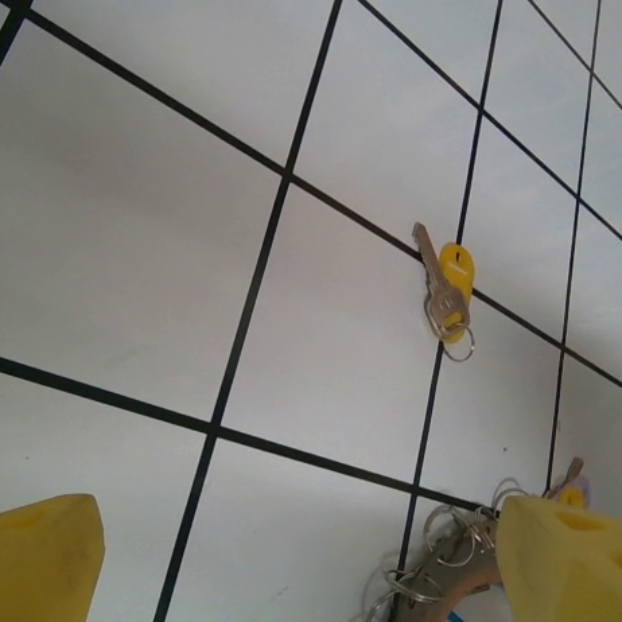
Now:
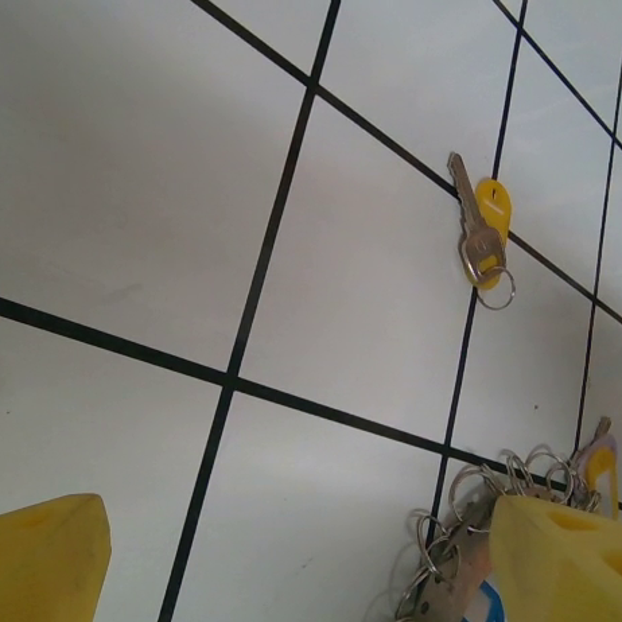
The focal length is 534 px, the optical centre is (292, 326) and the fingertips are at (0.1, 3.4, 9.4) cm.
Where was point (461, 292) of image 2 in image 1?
[428, 345]
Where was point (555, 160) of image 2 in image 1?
[519, 223]
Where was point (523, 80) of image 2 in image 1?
[484, 153]
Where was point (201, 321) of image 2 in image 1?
[187, 378]
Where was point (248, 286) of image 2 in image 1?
[229, 347]
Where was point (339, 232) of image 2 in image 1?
[312, 299]
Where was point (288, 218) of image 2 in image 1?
[265, 290]
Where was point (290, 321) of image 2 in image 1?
[267, 376]
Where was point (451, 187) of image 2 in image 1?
[416, 253]
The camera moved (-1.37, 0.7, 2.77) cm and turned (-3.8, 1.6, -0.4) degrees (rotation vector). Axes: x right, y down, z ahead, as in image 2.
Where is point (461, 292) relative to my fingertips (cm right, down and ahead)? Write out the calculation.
Match in image 1: (428, 345)
Lens distortion: small
Corrected for the turn = (428, 345) rotated by (3.8, -1.6, 0.4) degrees = (412, 310)
Shift in x = 412 − 461 = -49 px
Pixels from centre = 412 − 292 = 120 px
Depth = (focal length × move right − pixels from centre × move ahead) ÷ shift = (534 × (-1.37) − 120 × 2.77) ÷ (-49) = (-731.58 − 332.4) ÷ (-49) = -1063.98 ÷ (-49) = 21.7 cm
Right of the camera = (x − centre x) × depth ÷ focal length = (461 − 292) × 21.7 ÷ 534 = 6.9 cm
Down from the camera = (y − centre y) × depth ÷ focal length = (292 − 326) × 21.7 ÷ 534 = -1.4 cm
From the fingertips = (right, down, depth) − fingertips = (6.9, -1.4, 21.7) − (0.1, 3.4, 9.4) = (6.8, -4.8, 12.3) cm
Would the fingertips close on that exact spot? no
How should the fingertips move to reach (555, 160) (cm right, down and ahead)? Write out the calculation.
Match in image 1: (519, 223)
Lens distortion: small
Corrected for the turn = (519, 223) rotated by (3.8, -1.6, 0.4) degrees = (506, 189)
Shift in x = 506 − 555 = -49 px
Pixels from centre = 506 − 292 = 214 px
Depth = (focal length × move right − pixels from centre × move ahead) ÷ shift = (534 × (-1.37) − 214 × 2.77) ÷ (-49) = (-731.58 − 592.78) ÷ (-49) = -1324.36 ÷ (-49) = 27.0 cm
Right of the camera ≈ 13.4 cm
Down from the camera ≈ -8.4 cm
From the fingertips = (right, down, depth) − fingertips = (13.4, -8.4, 27.0) − (0.1, 3.4, 9.4) = (13.3, -11.8, 17.6) cm
Would the fingertips close on that exact spot? no
